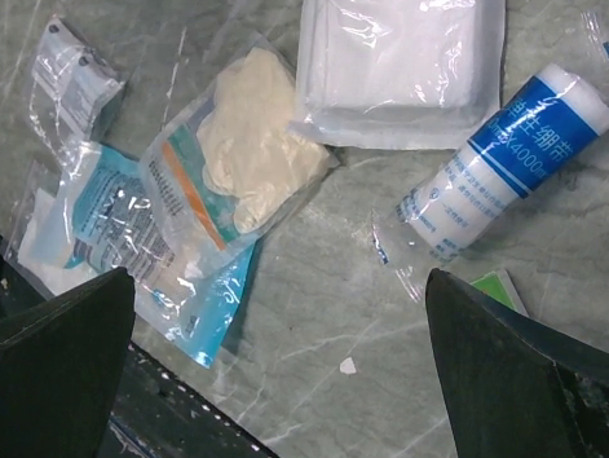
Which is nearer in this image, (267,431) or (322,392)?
(322,392)

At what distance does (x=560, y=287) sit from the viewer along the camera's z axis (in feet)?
0.679

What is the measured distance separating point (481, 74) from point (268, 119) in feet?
0.363

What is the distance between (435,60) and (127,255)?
0.219 metres

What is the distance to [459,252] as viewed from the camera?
8.33 inches

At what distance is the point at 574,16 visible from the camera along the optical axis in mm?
197

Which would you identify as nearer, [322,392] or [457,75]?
[457,75]

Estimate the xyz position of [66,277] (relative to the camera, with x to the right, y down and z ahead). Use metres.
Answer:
(-0.172, 0.035, 0.365)

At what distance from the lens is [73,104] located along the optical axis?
0.347 meters

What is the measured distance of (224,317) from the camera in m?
0.292

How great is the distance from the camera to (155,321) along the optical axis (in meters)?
0.310

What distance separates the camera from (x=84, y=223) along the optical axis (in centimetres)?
33.9

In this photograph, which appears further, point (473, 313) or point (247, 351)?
point (247, 351)

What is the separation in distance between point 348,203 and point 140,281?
0.142m

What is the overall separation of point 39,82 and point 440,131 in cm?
31.2

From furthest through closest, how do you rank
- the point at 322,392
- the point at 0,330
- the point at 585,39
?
1. the point at 322,392
2. the point at 585,39
3. the point at 0,330

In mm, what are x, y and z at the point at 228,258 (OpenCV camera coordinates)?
(-44, 16, 290)

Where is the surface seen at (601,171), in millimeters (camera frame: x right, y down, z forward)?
(115, -22, 196)

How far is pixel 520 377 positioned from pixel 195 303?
9.28 inches

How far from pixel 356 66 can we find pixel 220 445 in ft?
0.775

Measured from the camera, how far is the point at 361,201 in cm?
25.2

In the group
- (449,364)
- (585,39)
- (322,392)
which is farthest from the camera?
(322,392)

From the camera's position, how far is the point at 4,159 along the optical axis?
0.433 metres
